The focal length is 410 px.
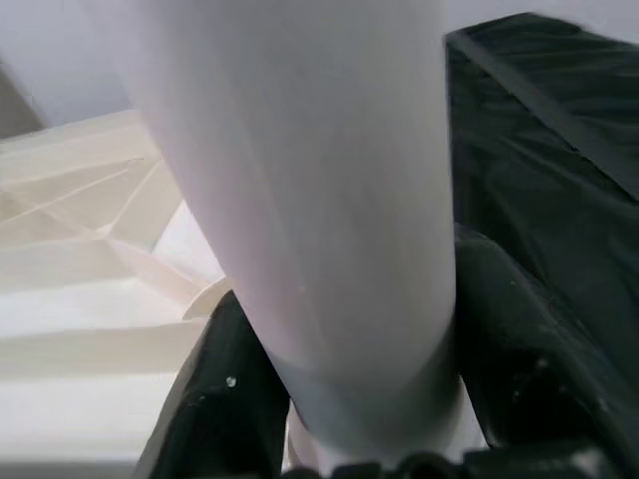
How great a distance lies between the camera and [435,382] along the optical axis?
0.212 ft

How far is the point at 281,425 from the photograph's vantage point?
0.217 feet

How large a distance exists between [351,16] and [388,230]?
2.7 centimetres

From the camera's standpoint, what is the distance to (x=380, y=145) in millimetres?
57

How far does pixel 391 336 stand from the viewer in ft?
0.185

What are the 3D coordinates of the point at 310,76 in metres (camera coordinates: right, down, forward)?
(-0.001, -0.020, 0.052)

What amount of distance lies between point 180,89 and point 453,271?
4.7 cm

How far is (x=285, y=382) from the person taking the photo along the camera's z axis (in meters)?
0.066

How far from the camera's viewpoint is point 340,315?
54 millimetres

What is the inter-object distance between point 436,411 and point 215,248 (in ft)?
0.150

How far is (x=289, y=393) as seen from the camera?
0.223 feet

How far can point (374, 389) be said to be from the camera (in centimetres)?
6.1

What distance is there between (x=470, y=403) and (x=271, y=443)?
3.7cm

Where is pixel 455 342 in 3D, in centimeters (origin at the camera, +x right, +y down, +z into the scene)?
(2.2, 1.8, 6.6)

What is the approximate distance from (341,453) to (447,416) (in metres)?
0.020

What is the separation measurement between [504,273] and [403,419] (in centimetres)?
2.9

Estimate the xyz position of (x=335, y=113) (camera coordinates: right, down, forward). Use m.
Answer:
(0.002, -0.016, 0.055)

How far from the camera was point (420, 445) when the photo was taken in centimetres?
7.0
